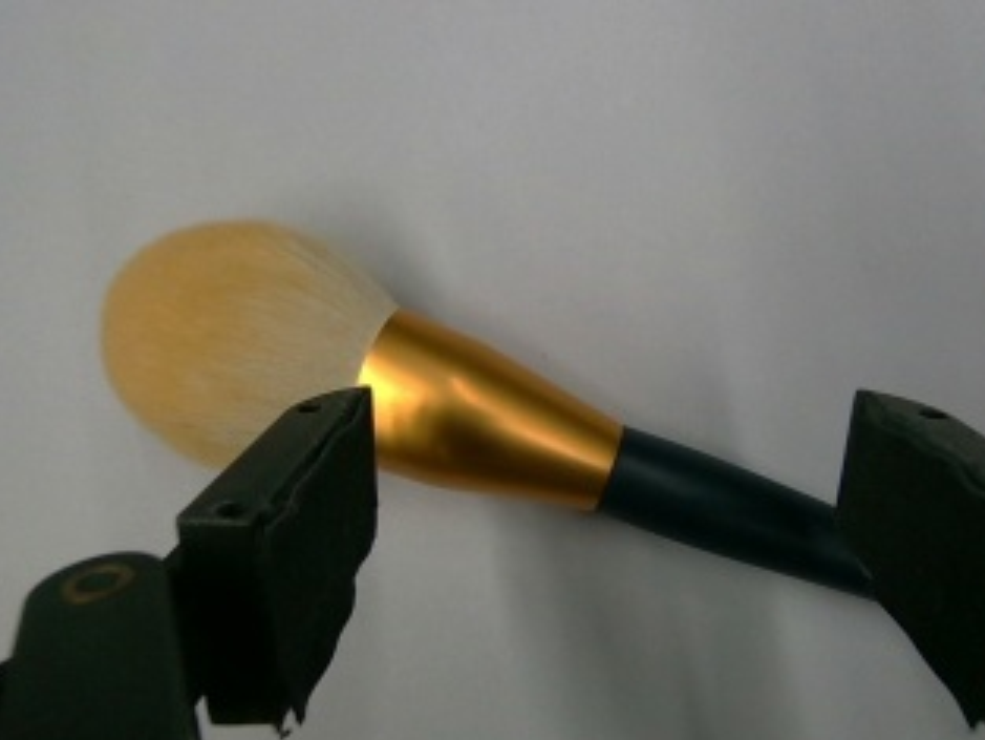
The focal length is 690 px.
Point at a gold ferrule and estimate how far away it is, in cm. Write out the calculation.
Pixel: (483, 429)
Edges: (359, 372), (603, 481)
Size in the image = √((603 - 359)² + (481 - 372)²) = 267 px
Physical size ≈ 4.8 cm
Depth = focal length · physical size / size in the image = 690 · 4.8 / 267 = 12.4 cm
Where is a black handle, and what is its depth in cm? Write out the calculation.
Pixel: (681, 495)
Edges: (729, 556), (758, 476)
Size in the image = √((758 - 729)² + (556 - 476)²) = 85 px
Physical size ≈ 1.6 cm
Depth = focal length · physical size / size in the image = 690 · 1.6 / 85 = 13.0 cm
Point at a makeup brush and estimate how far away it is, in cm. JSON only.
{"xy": [247, 322], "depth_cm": 11.7}
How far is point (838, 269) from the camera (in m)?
0.138
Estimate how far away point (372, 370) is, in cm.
12.0
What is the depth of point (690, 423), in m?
0.136
